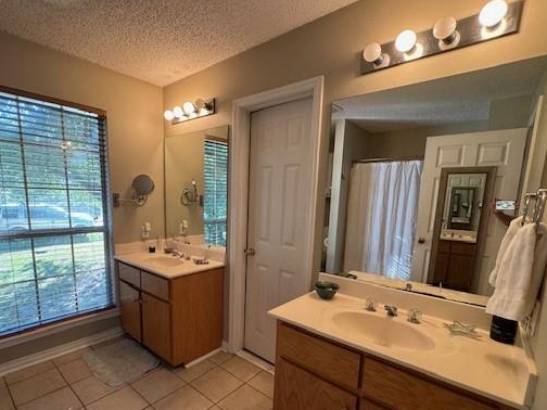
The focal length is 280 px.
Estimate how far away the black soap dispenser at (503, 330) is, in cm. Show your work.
Opposite edges: (490, 327), (516, 333)
Real size ≈ 11.3 cm
Size in pixels = √((516 − 490)² + (333 − 327)²) = 27 px
Distance = focal length × real size / size in pixels = 280 × 11.3 / 27 = 117.2 cm
